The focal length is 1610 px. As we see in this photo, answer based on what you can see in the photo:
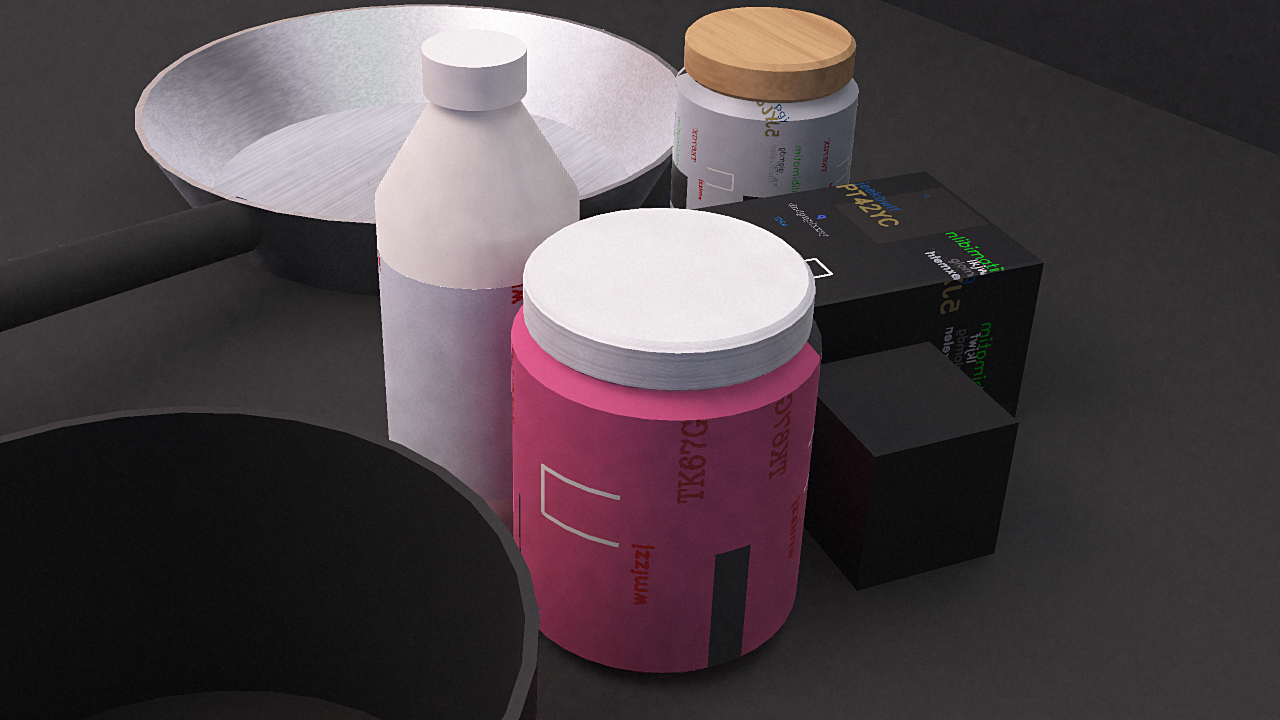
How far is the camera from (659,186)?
73.7 centimetres

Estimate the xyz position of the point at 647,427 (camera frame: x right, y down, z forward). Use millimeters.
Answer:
(2, 17, 411)

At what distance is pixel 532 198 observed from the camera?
463 millimetres

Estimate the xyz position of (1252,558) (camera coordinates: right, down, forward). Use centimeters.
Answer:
(19.7, 6.4, 51.7)

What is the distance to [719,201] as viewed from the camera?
23.95 inches

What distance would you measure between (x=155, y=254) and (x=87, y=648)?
7.27 inches

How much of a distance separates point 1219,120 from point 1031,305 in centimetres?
31.4

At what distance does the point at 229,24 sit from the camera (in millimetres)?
895

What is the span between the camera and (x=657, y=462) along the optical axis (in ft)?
1.367

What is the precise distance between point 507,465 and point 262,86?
1.110 feet

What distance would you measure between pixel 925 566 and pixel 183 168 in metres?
0.369

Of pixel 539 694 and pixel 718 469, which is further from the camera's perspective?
pixel 539 694

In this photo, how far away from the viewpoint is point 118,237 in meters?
0.561

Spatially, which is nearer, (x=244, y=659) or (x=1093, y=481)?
(x=244, y=659)

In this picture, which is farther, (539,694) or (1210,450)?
(1210,450)

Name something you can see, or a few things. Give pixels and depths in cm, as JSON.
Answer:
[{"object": "jar", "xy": [663, 435], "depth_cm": 41.2}, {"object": "cube", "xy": [905, 465], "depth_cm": 47.8}]

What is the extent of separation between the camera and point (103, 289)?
552 mm

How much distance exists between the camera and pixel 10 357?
59.6cm
